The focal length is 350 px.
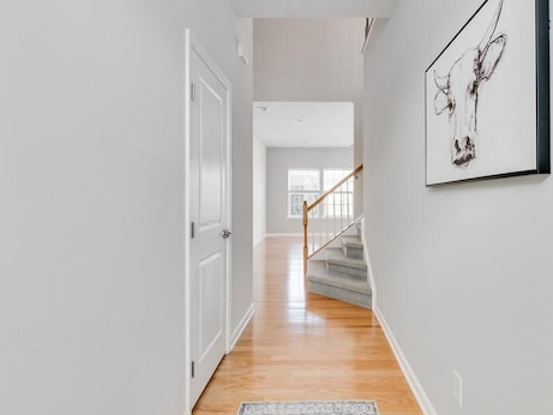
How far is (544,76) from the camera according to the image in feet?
2.63

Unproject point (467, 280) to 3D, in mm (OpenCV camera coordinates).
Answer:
(749, 284, 1313)

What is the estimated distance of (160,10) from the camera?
150cm

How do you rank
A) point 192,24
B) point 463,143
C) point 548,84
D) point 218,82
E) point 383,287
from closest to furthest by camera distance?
1. point 548,84
2. point 463,143
3. point 192,24
4. point 218,82
5. point 383,287

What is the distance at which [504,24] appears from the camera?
3.19ft

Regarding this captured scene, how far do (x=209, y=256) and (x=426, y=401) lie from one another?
1439 millimetres

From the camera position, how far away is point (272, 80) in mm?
5653

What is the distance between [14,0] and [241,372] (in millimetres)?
2190

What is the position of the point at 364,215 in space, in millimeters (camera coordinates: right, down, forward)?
(1013, 88, 3955)

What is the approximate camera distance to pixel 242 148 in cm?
308

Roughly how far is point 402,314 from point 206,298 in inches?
50.3

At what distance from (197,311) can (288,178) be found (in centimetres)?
866

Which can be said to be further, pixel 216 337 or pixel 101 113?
pixel 216 337

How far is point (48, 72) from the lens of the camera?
0.92 metres

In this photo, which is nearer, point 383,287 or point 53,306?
point 53,306

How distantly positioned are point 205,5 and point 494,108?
1718 millimetres

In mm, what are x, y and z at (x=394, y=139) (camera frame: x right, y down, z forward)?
(880, -504, 2534)

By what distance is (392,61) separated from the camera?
2.58 meters

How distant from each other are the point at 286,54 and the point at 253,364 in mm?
4702

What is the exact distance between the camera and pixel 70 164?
39.4 inches

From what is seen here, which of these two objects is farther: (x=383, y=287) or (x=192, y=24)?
(x=383, y=287)

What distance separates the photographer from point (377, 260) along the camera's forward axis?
326 centimetres

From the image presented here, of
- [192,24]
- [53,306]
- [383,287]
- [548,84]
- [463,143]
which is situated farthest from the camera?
[383,287]
